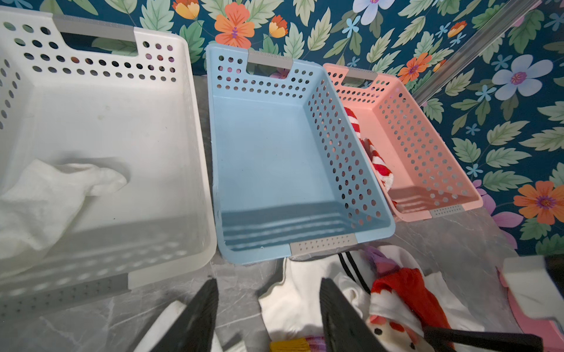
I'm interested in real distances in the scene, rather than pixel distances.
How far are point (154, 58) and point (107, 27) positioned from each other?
2.16 inches

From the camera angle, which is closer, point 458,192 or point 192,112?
point 192,112

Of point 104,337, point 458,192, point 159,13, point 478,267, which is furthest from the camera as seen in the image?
point 478,267

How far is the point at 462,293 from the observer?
33.4cm

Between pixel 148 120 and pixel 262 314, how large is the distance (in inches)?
11.50

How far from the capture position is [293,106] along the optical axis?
0.41 meters

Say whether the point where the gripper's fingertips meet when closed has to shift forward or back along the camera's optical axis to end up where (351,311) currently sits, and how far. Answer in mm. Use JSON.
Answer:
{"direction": "back", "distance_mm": 24}

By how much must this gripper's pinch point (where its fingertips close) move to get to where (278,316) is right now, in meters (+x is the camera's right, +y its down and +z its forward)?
(0.007, 0.102, 0.133)

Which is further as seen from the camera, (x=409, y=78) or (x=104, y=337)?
(x=409, y=78)

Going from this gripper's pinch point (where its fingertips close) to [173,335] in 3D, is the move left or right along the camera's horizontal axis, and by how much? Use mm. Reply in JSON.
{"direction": "left", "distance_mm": 28}

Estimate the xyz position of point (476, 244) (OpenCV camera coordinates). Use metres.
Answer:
(0.417, 0.130, 0.402)

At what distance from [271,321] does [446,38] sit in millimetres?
692

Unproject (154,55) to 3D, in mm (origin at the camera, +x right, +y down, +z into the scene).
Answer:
(-169, -163, 284)

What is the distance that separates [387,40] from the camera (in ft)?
1.47

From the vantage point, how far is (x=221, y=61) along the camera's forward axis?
31.2 cm

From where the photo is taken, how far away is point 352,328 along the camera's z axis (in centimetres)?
6.4

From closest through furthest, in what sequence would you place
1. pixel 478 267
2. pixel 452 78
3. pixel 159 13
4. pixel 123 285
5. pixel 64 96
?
pixel 123 285
pixel 64 96
pixel 159 13
pixel 478 267
pixel 452 78

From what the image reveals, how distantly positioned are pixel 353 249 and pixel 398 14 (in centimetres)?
44.9

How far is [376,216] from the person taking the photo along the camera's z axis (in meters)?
0.26

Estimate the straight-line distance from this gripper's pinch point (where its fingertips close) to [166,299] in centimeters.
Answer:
17.4

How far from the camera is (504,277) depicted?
373 millimetres

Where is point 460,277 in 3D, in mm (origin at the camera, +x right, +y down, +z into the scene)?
(335, 167, 350)

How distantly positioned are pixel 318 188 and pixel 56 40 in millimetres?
396

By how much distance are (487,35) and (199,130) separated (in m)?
0.72

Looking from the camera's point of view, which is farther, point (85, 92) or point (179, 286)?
point (85, 92)

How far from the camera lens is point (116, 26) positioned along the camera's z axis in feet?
0.83

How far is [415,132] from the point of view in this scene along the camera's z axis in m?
0.41
